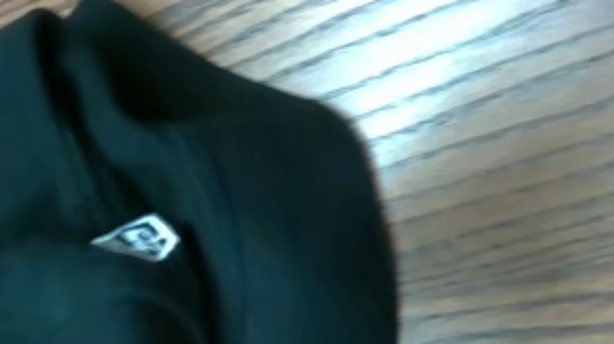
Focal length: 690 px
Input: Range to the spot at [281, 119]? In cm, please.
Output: Roughly 21.9 centimetres.
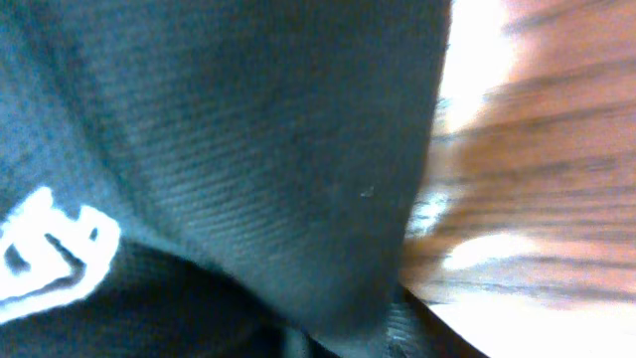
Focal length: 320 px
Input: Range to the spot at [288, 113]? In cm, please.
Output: Roughly 6.4 centimetres.
